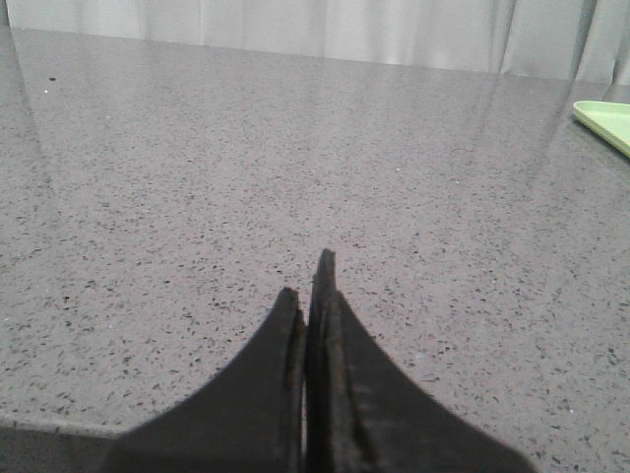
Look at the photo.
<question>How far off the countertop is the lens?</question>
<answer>5.7 inches</answer>
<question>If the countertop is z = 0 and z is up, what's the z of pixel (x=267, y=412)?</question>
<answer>3.5 inches</answer>
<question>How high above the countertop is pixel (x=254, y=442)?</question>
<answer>3.6 inches</answer>
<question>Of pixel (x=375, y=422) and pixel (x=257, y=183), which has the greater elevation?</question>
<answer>Pixel (x=375, y=422)</answer>
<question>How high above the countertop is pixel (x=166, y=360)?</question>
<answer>0.0 inches</answer>
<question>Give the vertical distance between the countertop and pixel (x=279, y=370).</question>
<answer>3.3 inches</answer>
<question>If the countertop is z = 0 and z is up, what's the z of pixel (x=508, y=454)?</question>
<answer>3.7 inches</answer>
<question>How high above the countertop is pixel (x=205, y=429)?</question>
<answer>3.6 inches</answer>
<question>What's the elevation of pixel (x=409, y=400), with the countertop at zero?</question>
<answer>3.4 inches</answer>
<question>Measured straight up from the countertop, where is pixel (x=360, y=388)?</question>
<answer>3.4 inches</answer>
